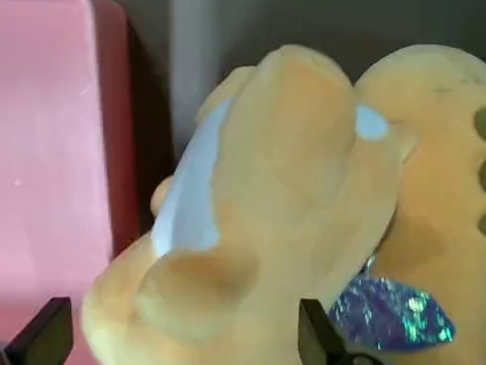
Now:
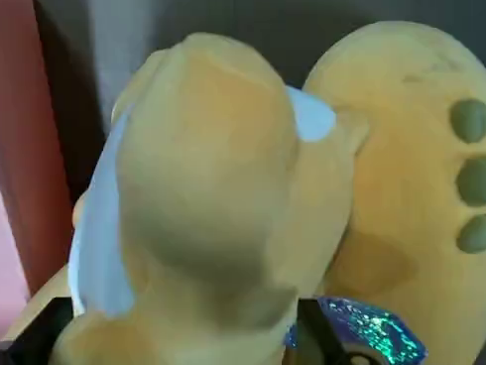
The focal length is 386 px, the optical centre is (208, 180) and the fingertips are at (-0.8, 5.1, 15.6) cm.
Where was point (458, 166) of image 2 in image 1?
[480, 160]
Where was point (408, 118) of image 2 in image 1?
[438, 121]
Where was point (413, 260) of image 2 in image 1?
[440, 240]
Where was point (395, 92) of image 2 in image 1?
[429, 100]
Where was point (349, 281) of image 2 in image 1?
[390, 261]
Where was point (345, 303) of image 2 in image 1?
[385, 283]
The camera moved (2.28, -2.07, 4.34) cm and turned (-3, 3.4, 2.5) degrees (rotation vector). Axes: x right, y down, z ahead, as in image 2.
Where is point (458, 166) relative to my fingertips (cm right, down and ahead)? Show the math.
In image 1: (480, 160)
Lens distortion: small
Corrected for the turn = (480, 160) rotated by (3, -3.4, -2.5) degrees = (447, 130)
Disparity in y = 130 − 166 = -36 px
Pixels from centre = 130 − 180 = -50 px
Depth = (focal length × move down − pixels from centre × move ahead) / disparity = (386 × (-2.07) − (-50) × 4.34) / (-36) = (-799.02 − (-217)) / (-36) = -582.02 / (-36) = 16.2 cm
Right of the camera = (x − centre x) × depth / focal length = (458 − 208) × 16.2 / 386 = 10.5 cm
Down from the camera = (y − centre y) × depth / focal length = (166 − 180) × 16.2 / 386 = -0.6 cm
From the fingertips = (right, down, depth) − fingertips = (10.5, -0.6, 16.2) − (-0.8, 5.1, 15.6) = (11.3, -5.7, 0.6) cm
Between the fingers? no
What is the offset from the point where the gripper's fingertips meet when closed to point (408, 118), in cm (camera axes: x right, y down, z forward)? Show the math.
In image 1: (438, 121)
Lens distortion: small
Corrected for the turn = (438, 121) rotated by (3, -3.4, -2.5) degrees = (407, 93)
Disparity in y = 93 − 118 = -25 px
Pixels from centre = 93 − 180 = -87 px
Depth = (focal length × move down − pixels from centre × move ahead) / disparity = (386 × (-2.07) − (-87) × 4.34) / (-25) = (-799.02 − (-377.58)) / (-25) = -421.44 / (-25) = 16.9 cm
Right of the camera = (x − centre x) × depth / focal length = (408 − 208) × 16.9 / 386 = 8.8 cm
Down from the camera = (y − centre y) × depth / focal length = (118 − 180) × 16.9 / 386 = -2.7 cm
From the fingertips = (right, down, depth) − fingertips = (8.8, -2.7, 16.9) − (-0.8, 5.1, 15.6) = (9.6, -7.8, 1.3) cm
Between the fingers? no
